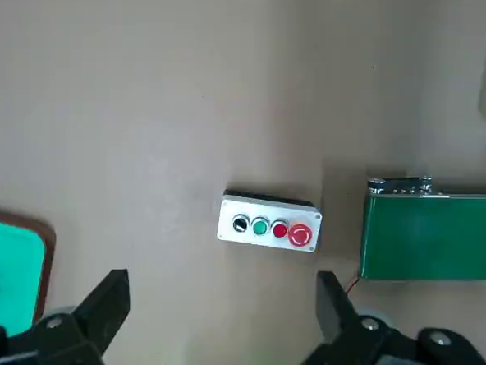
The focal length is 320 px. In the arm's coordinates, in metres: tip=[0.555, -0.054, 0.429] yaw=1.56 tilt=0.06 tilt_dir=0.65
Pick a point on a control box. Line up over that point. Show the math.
Control box: pixel (254, 219)
Where the gripper would land: (233, 159)
Offset right in the picture ≈ 0.035 m
Offset up in the picture ≈ -0.091 m
Picture right, in the arm's axes = (cos(yaw), sin(yaw)) = (cos(1.56), sin(1.56)) = (0.011, 1.000)
Picture up, in the arm's axes = (-sin(yaw), cos(yaw)) = (-1.000, 0.011)
Move = offset right · picture right + offset up · picture up = 0.035 · (0.011, 1.000) + (-0.091) · (-1.000, 0.011) = (0.091, 0.034) m
New position = tip + move = (0.555, -0.054) + (0.091, 0.034) = (0.646, -0.020) m
Distance to move = √(0.091² + 0.034²) = 0.097 m
Already lined up (within 0.02 m)? 0.097 ≥ 0.02, so no
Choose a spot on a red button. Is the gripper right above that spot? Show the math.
Red button: pixel (300, 237)
Where the gripper would land: (233, 159)
Offset right in the picture ≈ 0.108 m
Offset up in the picture ≈ -0.116 m
Picture right, in the arm's axes = (cos(yaw), sin(yaw)) = (cos(1.56), sin(1.56)) = (0.011, 1.000)
Picture up, in the arm's axes = (-sin(yaw), cos(yaw)) = (-1.000, 0.011)
Move = offset right · picture right + offset up · picture up = 0.108 · (0.011, 1.000) + (-0.116) · (-1.000, 0.011) = (0.117, 0.107) m
New position = tip + move = (0.555, -0.054) + (0.117, 0.107) = (0.672, 0.053) m
Distance to move = √(0.117² + 0.107²) = 0.159 m
Lined up (within 0.02 m)? 0.159 ≥ 0.02, so no
